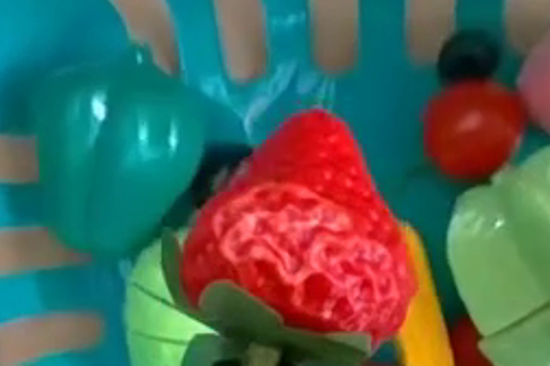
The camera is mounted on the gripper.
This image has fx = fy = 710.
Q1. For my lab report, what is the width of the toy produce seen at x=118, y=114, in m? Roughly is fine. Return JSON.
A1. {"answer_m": 0.04}

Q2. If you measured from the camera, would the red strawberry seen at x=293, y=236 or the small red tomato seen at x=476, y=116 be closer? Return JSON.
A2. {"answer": "red strawberry"}

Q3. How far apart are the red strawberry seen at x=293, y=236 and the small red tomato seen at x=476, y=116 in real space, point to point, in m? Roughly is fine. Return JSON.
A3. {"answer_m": 0.11}

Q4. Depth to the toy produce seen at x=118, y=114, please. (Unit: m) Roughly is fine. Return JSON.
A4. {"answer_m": 0.18}

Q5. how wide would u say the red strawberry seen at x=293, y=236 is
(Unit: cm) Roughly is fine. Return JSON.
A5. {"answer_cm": 3}

